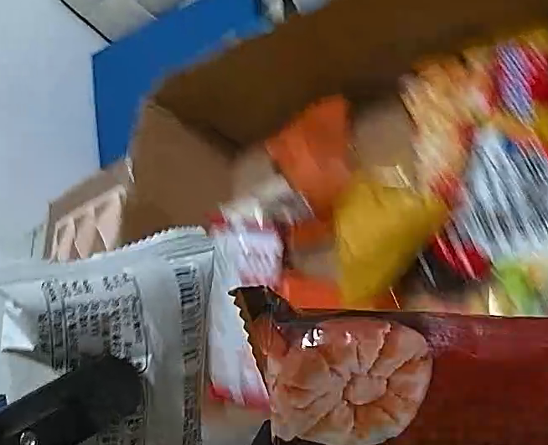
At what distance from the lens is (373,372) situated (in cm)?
9.2

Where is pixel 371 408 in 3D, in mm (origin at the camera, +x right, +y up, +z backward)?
(18, -35, -92)

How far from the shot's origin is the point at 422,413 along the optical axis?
90 millimetres

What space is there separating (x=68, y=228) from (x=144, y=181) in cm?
24.6

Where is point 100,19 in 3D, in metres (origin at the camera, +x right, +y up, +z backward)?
(-0.392, 0.431, -1.003)

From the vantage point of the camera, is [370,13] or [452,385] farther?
[370,13]

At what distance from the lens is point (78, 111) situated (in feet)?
3.21

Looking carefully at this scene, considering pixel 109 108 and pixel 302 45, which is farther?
pixel 109 108

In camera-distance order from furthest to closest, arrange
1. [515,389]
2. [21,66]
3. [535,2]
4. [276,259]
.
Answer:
[21,66]
[276,259]
[535,2]
[515,389]

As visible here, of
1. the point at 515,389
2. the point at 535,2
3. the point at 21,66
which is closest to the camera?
the point at 515,389

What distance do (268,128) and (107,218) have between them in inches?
7.83

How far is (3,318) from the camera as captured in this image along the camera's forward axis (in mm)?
136

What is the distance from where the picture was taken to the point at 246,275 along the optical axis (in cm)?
31.0

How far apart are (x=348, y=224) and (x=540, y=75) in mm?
129

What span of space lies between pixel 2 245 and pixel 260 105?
2.109 ft

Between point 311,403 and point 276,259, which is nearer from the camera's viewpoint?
point 311,403

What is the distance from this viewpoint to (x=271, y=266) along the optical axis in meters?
0.31

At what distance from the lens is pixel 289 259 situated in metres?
0.33

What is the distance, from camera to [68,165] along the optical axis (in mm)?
943

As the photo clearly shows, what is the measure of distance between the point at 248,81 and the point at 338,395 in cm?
28.7

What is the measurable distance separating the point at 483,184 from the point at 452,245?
0.03 m

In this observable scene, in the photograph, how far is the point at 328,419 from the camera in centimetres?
9.4

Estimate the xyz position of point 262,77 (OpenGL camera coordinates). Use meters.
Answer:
(-0.011, 0.098, -0.342)
